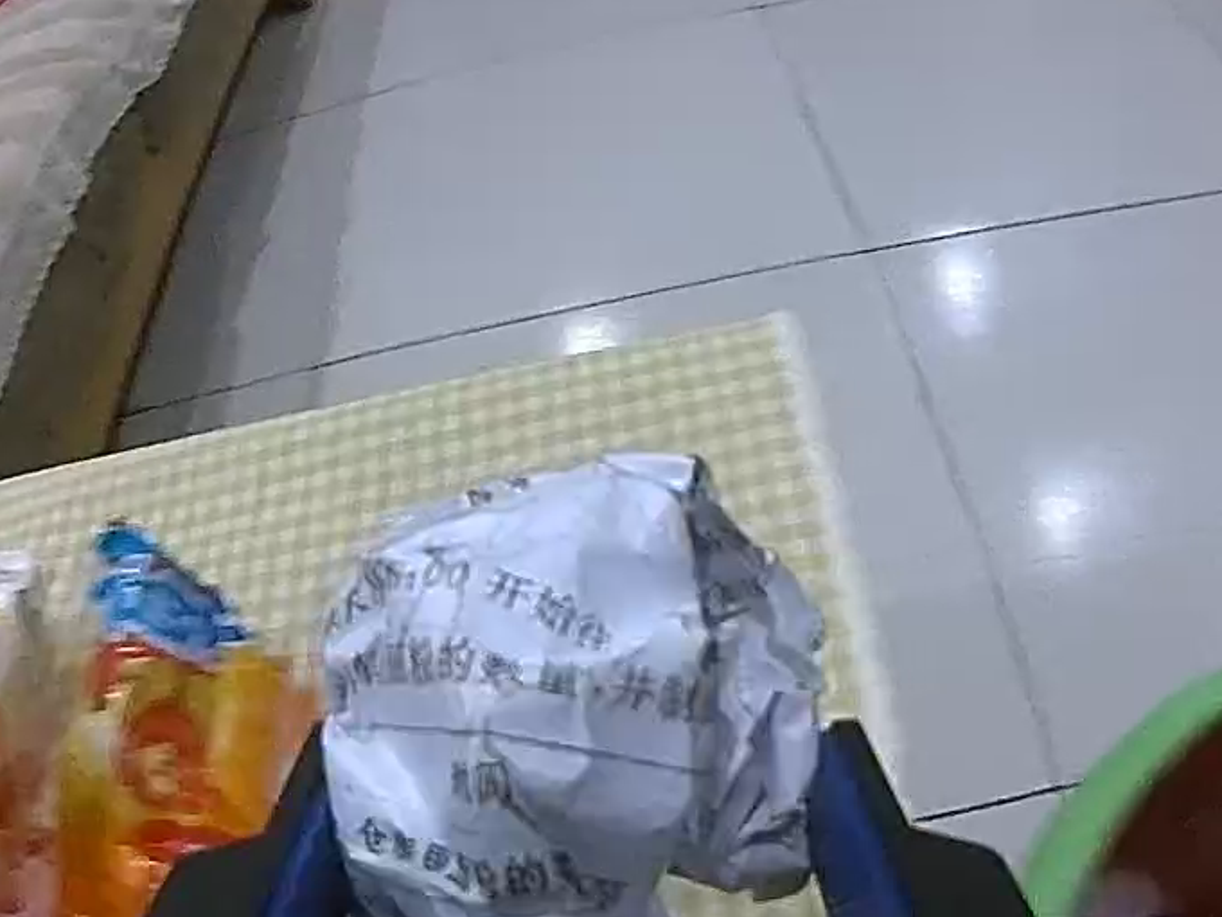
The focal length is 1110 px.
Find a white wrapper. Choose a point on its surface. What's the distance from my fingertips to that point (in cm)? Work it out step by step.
Where the fingertips would meet: at (601, 776), depth ≈ 12.9 cm
White wrapper: at (570, 676), depth ≈ 9.8 cm
Ahead = object depth - fingertip depth = 9.8 - 12.9 = -3.1 cm
Right of the fingertips ≈ -0.3 cm
Down from the fingertips ≈ -1.8 cm
Straight-line distance = √(ahead² + right² + down²) = √((-3.1)² + (-0.3)² + (-1.8)²) = 3.6 cm
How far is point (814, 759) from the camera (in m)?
0.102
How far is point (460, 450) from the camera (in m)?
0.390
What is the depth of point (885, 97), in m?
1.256
